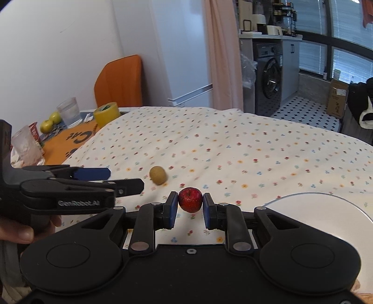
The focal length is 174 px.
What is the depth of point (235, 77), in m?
1.081
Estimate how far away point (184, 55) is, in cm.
86.2
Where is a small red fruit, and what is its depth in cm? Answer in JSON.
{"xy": [190, 200], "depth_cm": 13.1}
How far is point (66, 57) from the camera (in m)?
0.821
